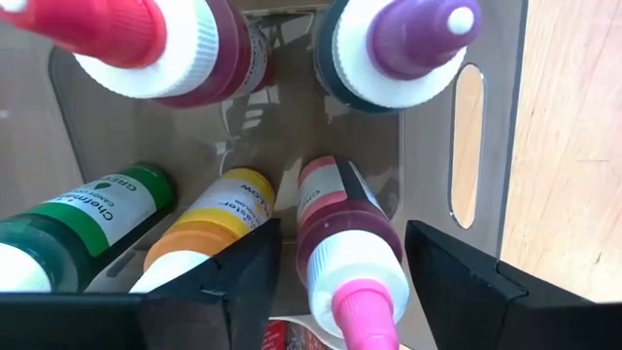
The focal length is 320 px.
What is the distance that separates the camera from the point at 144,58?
0.06 meters

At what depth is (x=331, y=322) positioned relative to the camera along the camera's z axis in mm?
77

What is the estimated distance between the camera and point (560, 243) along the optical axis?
0.19m

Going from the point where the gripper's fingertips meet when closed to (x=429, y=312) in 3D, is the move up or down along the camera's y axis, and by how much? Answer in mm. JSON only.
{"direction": "down", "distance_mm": 19}

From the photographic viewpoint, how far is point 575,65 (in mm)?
159

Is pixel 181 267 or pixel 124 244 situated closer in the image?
pixel 181 267

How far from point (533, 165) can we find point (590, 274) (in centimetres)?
8.9

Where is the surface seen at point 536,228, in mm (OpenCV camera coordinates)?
(134, 31, 187)

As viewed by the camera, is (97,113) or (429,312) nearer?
(429,312)

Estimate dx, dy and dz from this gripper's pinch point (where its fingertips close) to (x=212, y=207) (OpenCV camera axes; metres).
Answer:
(-0.049, -0.008, 0.012)

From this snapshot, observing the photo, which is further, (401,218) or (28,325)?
(401,218)

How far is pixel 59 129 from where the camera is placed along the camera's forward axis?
6.52 inches

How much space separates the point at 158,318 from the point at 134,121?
0.510 ft

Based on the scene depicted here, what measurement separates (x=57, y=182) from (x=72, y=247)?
9.7cm

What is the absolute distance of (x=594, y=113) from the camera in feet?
0.55

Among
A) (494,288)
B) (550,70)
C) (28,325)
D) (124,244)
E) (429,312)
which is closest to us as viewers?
(28,325)

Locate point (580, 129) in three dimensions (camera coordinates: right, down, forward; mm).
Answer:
(145, -26, 169)

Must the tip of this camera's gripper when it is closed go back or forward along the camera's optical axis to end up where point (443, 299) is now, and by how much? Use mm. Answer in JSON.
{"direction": "back", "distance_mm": 29}

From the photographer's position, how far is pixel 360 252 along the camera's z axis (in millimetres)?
79

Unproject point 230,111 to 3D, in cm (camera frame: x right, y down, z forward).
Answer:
(-4.3, -3.5, 16.5)

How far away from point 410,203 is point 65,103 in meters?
0.19

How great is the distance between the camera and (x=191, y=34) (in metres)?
0.06

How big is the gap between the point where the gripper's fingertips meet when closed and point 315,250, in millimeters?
23

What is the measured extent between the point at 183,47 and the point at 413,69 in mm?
46

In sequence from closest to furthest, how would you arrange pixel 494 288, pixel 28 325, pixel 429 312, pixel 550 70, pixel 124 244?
pixel 28 325 → pixel 494 288 → pixel 429 312 → pixel 124 244 → pixel 550 70

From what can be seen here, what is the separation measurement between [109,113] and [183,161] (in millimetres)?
44

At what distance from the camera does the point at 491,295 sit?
0.203 feet
